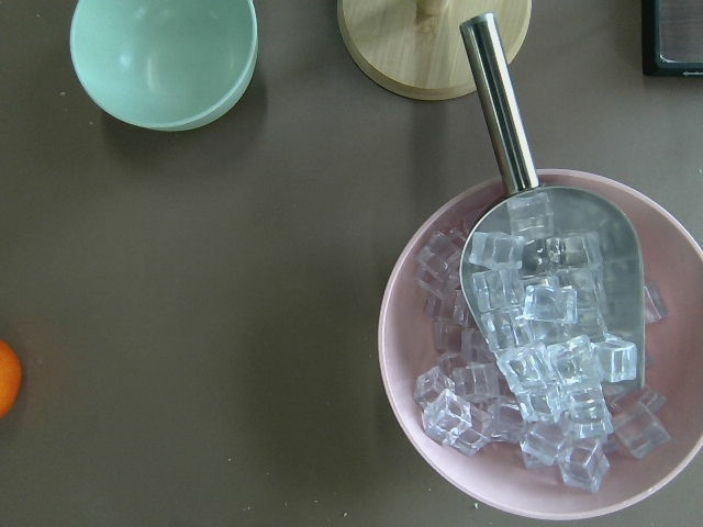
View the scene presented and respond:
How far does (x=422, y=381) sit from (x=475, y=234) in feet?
0.38

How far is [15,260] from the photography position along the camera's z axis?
16.20 inches

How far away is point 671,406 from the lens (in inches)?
12.18

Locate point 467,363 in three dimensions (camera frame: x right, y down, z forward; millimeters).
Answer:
(76, 68, 337)

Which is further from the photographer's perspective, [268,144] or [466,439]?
[268,144]

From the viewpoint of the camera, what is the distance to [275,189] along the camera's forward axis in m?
0.40

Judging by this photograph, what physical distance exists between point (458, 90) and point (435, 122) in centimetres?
2.9

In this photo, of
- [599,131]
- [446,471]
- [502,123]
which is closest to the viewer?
[502,123]

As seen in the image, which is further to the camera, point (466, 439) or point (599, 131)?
point (599, 131)

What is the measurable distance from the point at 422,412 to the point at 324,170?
0.20m

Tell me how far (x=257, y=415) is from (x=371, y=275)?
0.459 feet

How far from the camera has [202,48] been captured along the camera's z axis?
398 mm

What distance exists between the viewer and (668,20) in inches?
15.12

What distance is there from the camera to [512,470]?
1.072 feet

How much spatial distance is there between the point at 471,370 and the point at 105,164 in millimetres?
326

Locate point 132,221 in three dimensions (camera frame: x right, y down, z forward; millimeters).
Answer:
(-177, -33, 408)

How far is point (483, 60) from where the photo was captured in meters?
0.27

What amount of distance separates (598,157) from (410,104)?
150 millimetres

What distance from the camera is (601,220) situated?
0.938 ft

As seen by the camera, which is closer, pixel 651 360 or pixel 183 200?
pixel 651 360

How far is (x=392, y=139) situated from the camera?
400mm

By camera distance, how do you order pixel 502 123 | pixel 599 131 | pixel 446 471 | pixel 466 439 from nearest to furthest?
pixel 502 123 → pixel 446 471 → pixel 466 439 → pixel 599 131

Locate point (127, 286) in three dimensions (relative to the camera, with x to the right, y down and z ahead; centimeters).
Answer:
(-17.9, 1.9, 40.5)
